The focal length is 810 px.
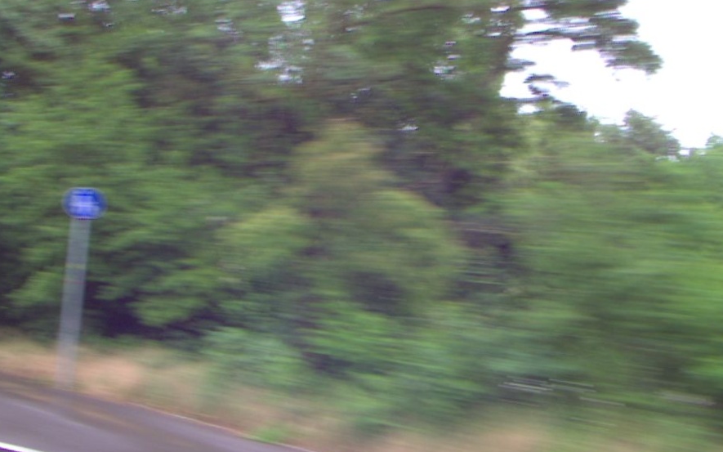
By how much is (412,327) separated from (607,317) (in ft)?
9.84

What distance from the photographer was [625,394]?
7.67 m

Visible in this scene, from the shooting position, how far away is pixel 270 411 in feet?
31.1

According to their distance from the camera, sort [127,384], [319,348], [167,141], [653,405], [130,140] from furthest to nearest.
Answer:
[167,141]
[130,140]
[127,384]
[319,348]
[653,405]

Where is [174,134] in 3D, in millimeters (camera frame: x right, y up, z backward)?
(-3280, 1517, -14267)

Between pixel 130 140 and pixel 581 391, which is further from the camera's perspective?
pixel 130 140

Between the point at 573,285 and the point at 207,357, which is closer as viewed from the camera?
the point at 573,285

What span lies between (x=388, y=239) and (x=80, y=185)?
14.8 feet

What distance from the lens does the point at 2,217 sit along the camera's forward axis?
11.7m

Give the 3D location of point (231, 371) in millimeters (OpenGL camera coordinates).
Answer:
(-1696, -1828, -10336)

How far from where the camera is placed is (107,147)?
1245cm

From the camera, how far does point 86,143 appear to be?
40.0 feet

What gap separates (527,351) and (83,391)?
20.4 feet

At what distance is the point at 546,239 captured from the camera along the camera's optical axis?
313 inches

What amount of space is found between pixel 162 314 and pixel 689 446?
720 centimetres

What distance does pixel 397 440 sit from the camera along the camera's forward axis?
336 inches

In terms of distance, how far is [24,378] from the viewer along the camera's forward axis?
11.8m

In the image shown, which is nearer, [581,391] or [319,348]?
[581,391]

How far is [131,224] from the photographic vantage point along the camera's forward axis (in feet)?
39.2

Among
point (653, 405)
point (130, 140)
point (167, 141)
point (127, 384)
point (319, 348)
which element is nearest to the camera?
point (653, 405)

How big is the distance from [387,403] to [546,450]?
2.04 metres

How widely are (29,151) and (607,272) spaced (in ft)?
27.3

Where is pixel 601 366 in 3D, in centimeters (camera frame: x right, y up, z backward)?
(233, -131, -783)
